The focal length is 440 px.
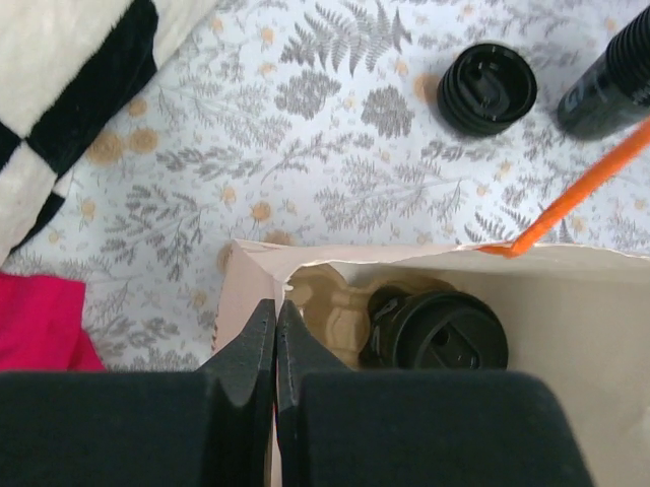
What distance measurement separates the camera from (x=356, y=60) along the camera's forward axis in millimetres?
499

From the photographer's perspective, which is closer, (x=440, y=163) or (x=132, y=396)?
(x=132, y=396)

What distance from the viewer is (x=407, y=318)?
29.6 cm

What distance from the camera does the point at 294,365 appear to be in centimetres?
8.7

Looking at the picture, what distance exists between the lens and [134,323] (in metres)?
0.39

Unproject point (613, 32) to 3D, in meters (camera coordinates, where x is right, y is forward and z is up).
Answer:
(0.348, 0.561, 0.255)

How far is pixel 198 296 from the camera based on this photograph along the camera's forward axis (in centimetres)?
40.7

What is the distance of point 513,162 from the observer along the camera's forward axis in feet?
1.62

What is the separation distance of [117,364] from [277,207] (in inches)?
8.37

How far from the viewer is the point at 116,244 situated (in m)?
0.41

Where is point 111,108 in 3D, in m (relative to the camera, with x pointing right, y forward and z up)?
(-0.192, 0.376, 0.122)

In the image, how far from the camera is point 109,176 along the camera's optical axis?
42.2 cm

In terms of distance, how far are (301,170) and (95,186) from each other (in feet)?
0.68

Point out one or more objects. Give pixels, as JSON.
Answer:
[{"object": "brown cardboard cup carrier", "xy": [340, 304]}]

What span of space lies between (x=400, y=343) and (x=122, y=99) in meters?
0.32

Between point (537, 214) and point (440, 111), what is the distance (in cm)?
15.2

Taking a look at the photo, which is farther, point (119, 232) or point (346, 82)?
point (346, 82)

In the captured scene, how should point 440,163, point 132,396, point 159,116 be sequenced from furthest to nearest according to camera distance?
1. point 440,163
2. point 159,116
3. point 132,396
